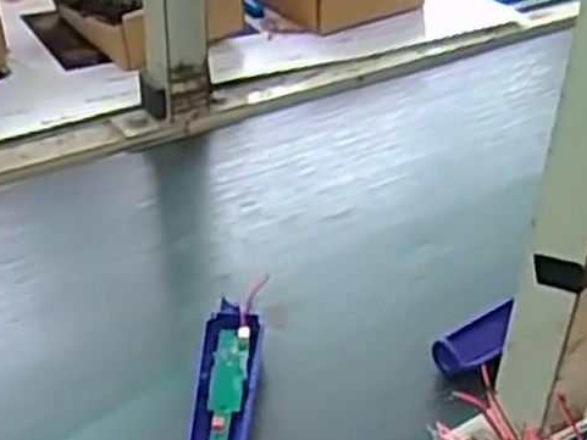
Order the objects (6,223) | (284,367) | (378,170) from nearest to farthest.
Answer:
(284,367)
(6,223)
(378,170)

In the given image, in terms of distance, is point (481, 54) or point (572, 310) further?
point (481, 54)

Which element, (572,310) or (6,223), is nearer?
(572,310)

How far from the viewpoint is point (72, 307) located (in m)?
0.648

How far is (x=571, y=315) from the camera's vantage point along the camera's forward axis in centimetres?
49.8

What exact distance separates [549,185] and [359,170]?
348mm

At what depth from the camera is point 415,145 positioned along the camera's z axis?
85.9 centimetres

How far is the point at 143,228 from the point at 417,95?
33.4cm

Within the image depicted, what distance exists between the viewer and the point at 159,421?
57.1 centimetres

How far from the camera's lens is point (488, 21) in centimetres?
110.6

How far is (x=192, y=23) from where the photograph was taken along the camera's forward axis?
0.824 meters

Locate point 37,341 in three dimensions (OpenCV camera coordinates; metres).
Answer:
(-0.164, 0.078, 0.619)

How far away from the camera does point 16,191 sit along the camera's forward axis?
2.562 feet

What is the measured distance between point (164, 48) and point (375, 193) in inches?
8.73

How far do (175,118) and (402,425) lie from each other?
0.389m

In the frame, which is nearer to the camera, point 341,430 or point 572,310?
point 572,310

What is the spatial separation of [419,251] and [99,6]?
435 mm

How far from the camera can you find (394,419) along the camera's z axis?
597mm

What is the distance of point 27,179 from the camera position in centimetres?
79.6

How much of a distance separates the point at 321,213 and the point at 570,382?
0.939ft

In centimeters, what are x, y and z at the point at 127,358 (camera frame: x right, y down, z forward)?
(-10.6, 8.9, 61.2)

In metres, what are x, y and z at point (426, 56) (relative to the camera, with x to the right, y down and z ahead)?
(0.141, -0.173, 1.015)

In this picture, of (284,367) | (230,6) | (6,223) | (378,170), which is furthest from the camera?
(230,6)
